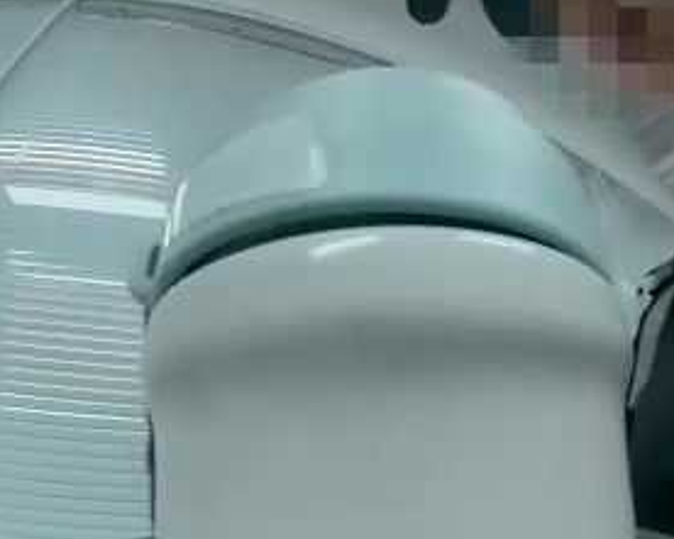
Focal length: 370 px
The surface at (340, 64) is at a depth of 117.2 centimetres.
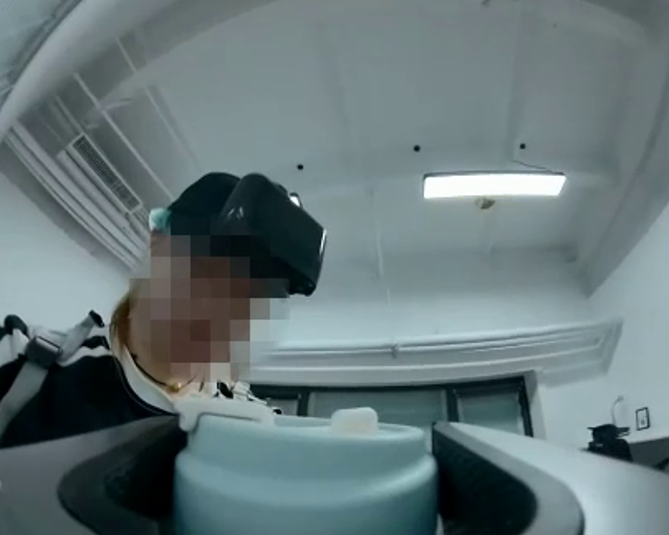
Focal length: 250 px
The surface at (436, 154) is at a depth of 216.2 centimetres.
